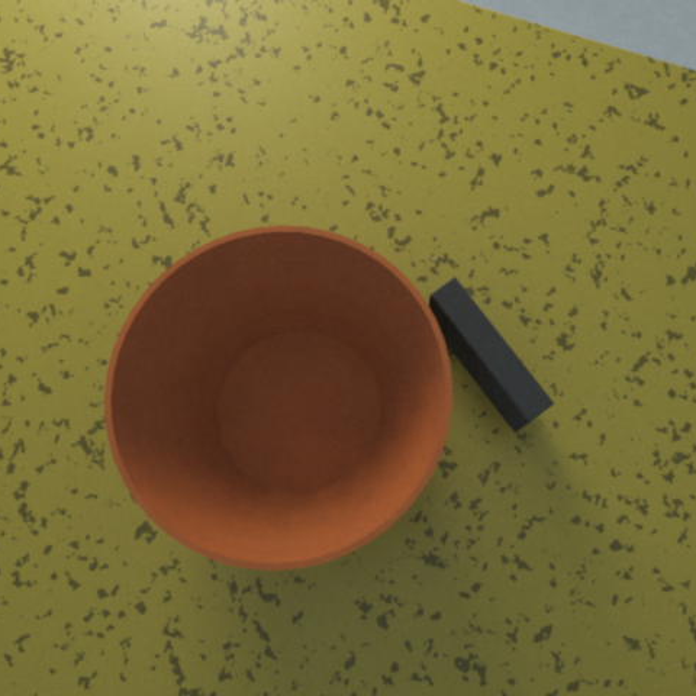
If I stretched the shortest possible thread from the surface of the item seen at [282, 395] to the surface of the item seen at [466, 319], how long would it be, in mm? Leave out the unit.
14
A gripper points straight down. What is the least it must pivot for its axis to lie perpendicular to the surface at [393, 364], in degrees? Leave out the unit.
62
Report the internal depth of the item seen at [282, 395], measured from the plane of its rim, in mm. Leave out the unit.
72
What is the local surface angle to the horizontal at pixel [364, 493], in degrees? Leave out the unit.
63
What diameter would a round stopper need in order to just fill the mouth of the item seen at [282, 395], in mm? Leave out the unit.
153
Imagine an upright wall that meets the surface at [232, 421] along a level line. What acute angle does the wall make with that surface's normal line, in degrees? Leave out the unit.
0
